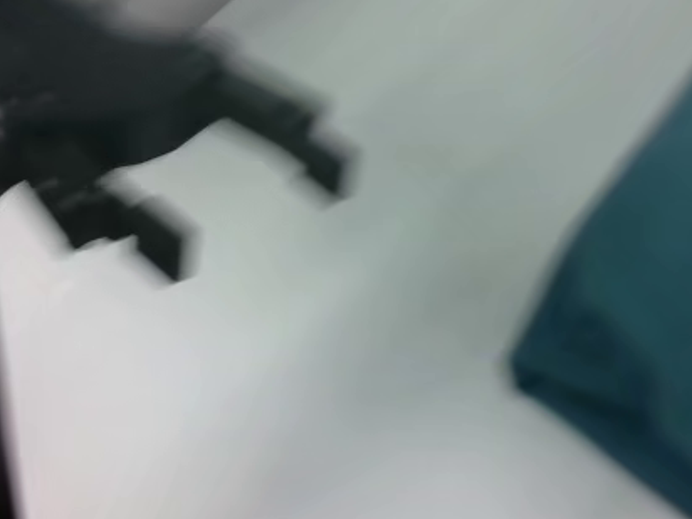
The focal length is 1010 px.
Prompt: How far from the camera would you say pixel (20, 241) is?
Response: 0.709 m

Prompt: What's the camera's distance to pixel (212, 393)?
Response: 0.480 m

Prompt: How far does the camera sit from pixel (298, 393)?
Response: 0.445 m

Prompt: Say the depth of pixel (217, 281).
Response: 0.536 m

Prompt: How far away from the viewer does pixel (469, 182) sit?
Response: 0.464 m

Prompt: what depth is pixel (570, 429) at
Response: 0.349 m

Prompt: What's the camera depth reading for pixel (56, 274)?
Response: 0.648 m

Prompt: I need the actual distance from pixel (56, 274) to pixel (469, 182), not the on-screen one.
Response: 0.303 m

